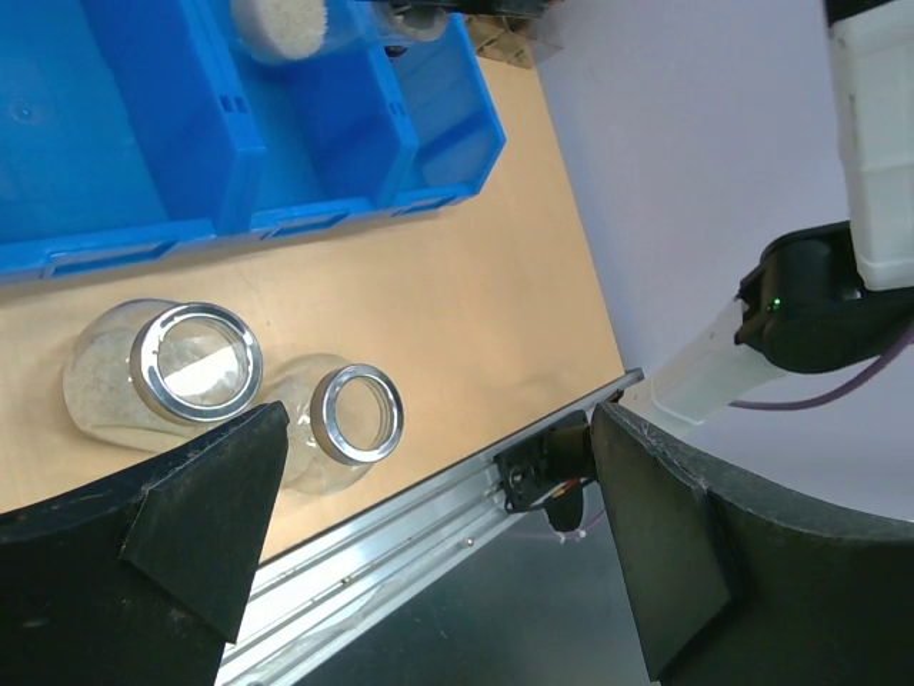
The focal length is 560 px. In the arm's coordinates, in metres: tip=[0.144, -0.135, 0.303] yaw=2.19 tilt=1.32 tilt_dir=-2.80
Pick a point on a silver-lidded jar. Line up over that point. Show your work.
Silver-lidded jar: pixel (160, 370)
Where the gripper would land: (107, 480)
Error right in the image ≈ -0.008 m, ignoring height (the point only appears right of the landing spot because of the viewpoint)
Error up in the image ≈ 0.050 m
Image right, in the arm's axes = (cos(yaw), sin(yaw)) = (cos(2.19), sin(2.19)) = (-0.580, 0.814)
Image up, in the arm's axes = (-sin(yaw), cos(yaw)) = (-0.814, -0.580)
Move = error right * image right + error up * image up = -0.008 * (-0.580, 0.814) + 0.050 * (-0.814, -0.580) = (-0.036, -0.036) m
Goal = tip + move = (0.144, -0.135) + (-0.036, -0.036) = (0.108, -0.171) m
Length of the move = sqrt((-0.036)^2 + (-0.036)^2) = 0.051 m
Lined up to begin with (within 0.02 m)? 0.051 >= 0.02, so no
